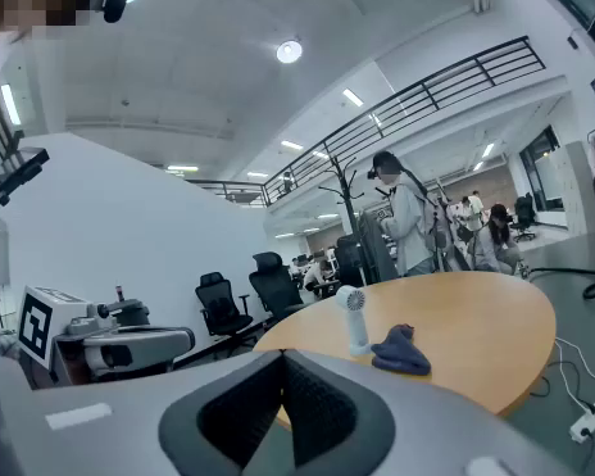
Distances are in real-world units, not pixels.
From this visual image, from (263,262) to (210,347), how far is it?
1.693 m

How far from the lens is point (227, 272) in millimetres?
2811

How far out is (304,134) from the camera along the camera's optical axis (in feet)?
18.438

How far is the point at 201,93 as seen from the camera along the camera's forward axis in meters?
3.718

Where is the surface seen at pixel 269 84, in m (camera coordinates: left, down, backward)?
(0.615, -3.698, -3.999)

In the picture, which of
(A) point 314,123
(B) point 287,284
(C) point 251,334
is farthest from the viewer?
(A) point 314,123

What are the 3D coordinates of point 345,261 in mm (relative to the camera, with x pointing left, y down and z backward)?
(-662, 311, -2603)

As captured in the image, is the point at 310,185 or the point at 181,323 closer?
the point at 181,323

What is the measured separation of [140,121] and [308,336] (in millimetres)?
5968

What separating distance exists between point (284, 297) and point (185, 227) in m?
1.882

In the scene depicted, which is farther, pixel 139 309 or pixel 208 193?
pixel 208 193

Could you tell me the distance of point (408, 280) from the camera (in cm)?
93.9

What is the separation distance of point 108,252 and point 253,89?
460.7 cm

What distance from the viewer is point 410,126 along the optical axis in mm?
2826

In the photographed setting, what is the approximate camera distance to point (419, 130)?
108.56 inches

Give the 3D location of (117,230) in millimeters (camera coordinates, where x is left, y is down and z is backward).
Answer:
(2075, -136, -1734)

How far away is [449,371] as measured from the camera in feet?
0.826

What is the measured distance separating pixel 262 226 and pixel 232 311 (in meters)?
1.814

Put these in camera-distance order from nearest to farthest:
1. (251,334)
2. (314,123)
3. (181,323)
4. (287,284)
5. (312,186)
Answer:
1. (287,284)
2. (181,323)
3. (251,334)
4. (312,186)
5. (314,123)

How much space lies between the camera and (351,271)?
2.528 m

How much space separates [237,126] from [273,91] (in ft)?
4.939

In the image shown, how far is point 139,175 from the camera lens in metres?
2.100

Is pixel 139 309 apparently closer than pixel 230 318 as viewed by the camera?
Yes
